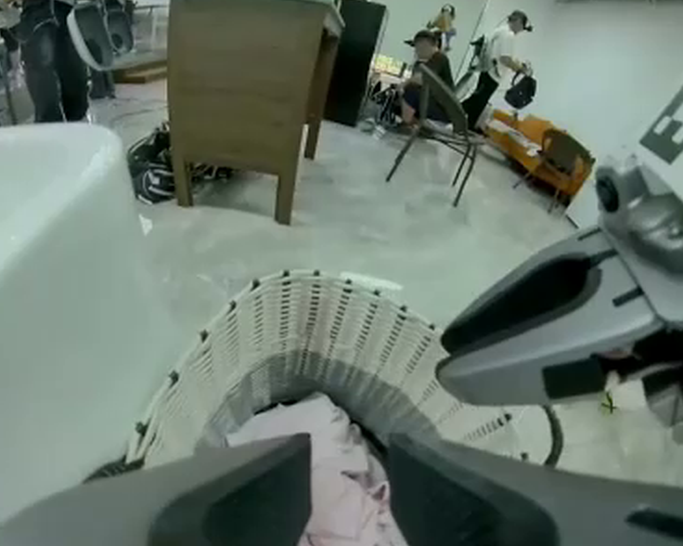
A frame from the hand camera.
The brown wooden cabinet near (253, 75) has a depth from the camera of 706 mm.
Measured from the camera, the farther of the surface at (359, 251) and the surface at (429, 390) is the surface at (359, 251).
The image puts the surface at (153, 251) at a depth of 805 mm.
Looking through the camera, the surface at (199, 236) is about 894 mm away.
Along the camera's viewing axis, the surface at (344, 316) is 345 mm out.
